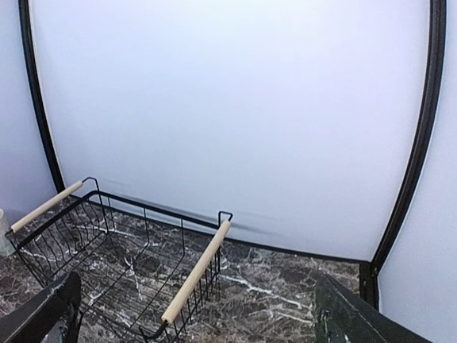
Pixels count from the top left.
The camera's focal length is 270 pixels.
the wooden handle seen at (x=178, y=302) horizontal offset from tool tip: 3 cm to the left
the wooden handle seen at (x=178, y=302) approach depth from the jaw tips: 18 cm
